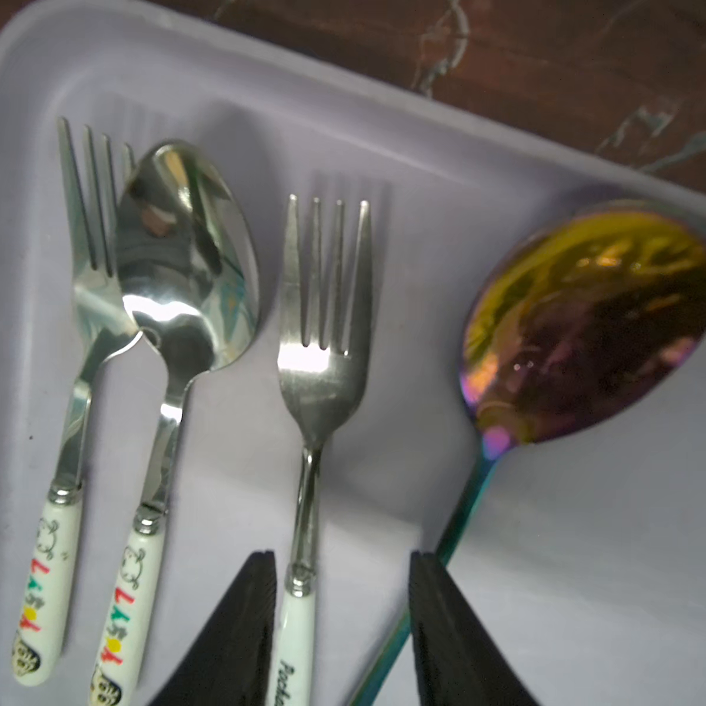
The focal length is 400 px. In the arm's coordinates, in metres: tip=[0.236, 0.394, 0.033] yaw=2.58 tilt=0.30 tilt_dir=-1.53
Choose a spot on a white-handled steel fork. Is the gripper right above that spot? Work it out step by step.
White-handled steel fork: at (322, 367)
Spot straight below the gripper: (353, 524)
Gap right in the picture ≈ -0.008 m
Gap up in the picture ≈ 0.043 m
Picture right, in the arm's axes = (cos(yaw), sin(yaw)) = (cos(2.58), sin(2.58)) = (-0.846, 0.533)
Picture up, in the arm's axes = (-sin(yaw), cos(yaw)) = (-0.533, -0.846)
Move = gap right * picture right + gap up * picture up = -0.008 * (-0.846, 0.533) + 0.043 * (-0.533, -0.846) = (-0.016, -0.041) m
New position = tip + move = (0.236, 0.394) + (-0.016, -0.041) = (0.220, 0.353) m
Length of the move = sqrt((-0.016)^2 + (-0.041)^2) = 0.044 m
Lined up (within 0.02 m)? 0.044 >= 0.02, so no
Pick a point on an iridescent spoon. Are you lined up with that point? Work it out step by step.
Iridescent spoon: at (590, 325)
Spot straight below the gripper: (353, 524)
Gap right in the picture ≈ 0.046 m
Gap up in the picture ≈ 0.058 m
Picture right, in the arm's axes = (cos(yaw), sin(yaw)) = (cos(2.58), sin(2.58)) = (-0.846, 0.533)
Picture up, in the arm's axes = (-sin(yaw), cos(yaw)) = (-0.533, -0.846)
Move = gap right * picture right + gap up * picture up = 0.046 * (-0.846, 0.533) + 0.058 * (-0.533, -0.846) = (-0.070, -0.025) m
New position = tip + move = (0.236, 0.394) + (-0.070, -0.025) = (0.166, 0.369) m
Length of the move = sqrt((-0.070)^2 + (-0.025)^2) = 0.074 m
Lined up (within 0.02 m)? 0.074 >= 0.02, so no
